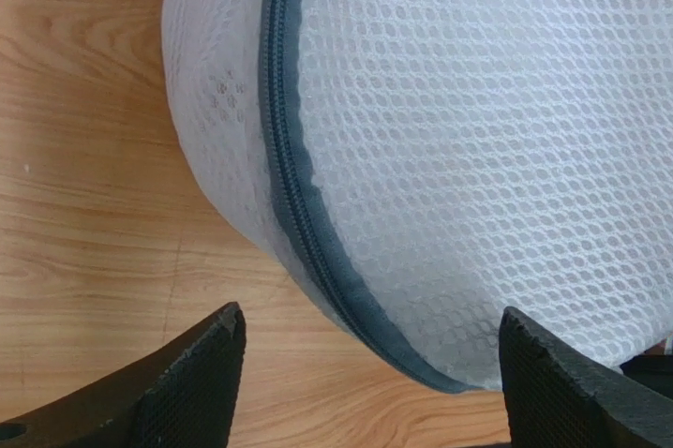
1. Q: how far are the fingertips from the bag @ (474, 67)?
2.5 inches.
